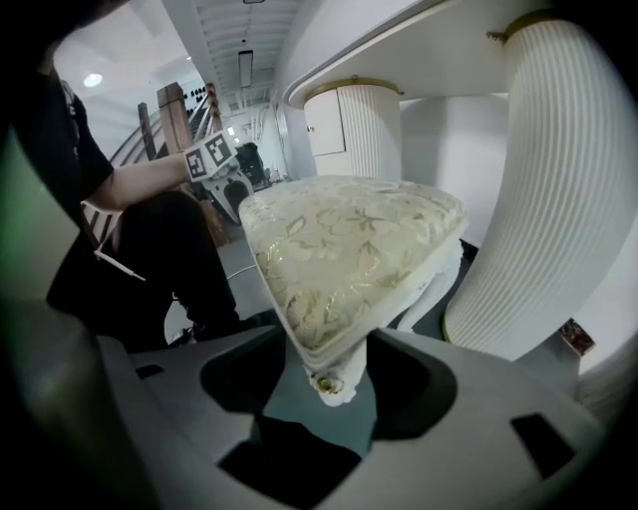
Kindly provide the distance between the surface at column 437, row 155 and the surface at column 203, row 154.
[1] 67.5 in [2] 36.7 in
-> [2] 36.7 in
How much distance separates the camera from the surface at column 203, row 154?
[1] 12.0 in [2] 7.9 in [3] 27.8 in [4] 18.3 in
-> [2] 7.9 in
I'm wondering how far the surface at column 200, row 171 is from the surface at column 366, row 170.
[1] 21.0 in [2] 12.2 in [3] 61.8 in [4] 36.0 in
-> [1] 21.0 in
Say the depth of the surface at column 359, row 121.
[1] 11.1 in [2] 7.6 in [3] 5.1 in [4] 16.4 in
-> [4] 16.4 in
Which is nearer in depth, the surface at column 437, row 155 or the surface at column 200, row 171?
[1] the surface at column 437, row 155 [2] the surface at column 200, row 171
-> [2] the surface at column 200, row 171
